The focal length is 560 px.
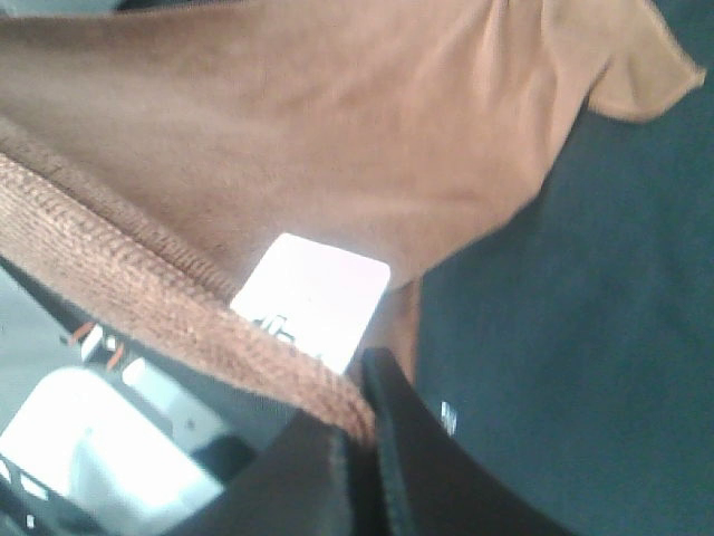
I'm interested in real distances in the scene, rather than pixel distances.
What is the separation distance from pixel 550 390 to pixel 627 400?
48 mm

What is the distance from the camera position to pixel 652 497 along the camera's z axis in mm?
361

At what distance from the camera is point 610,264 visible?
379mm

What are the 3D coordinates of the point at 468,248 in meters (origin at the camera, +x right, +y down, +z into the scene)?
(0.079, 0.000, 0.400)

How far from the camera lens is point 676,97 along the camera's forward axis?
0.380m

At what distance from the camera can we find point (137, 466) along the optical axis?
64.3 centimetres

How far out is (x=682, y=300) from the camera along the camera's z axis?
36.8 cm

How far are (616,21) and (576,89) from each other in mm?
56

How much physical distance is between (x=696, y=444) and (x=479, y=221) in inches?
7.76

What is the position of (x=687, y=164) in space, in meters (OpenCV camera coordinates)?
(0.220, -0.056, 0.375)

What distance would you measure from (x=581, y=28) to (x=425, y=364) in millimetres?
264

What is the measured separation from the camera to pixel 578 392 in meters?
0.376

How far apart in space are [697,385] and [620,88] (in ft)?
0.668

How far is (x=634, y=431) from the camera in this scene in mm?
367

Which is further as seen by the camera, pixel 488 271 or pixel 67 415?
pixel 67 415

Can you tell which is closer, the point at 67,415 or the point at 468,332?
the point at 468,332

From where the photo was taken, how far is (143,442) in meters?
0.650

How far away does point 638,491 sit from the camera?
1.191 ft

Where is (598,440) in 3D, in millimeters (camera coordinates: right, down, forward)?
(159, 126, 371)

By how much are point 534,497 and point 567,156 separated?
0.232 meters
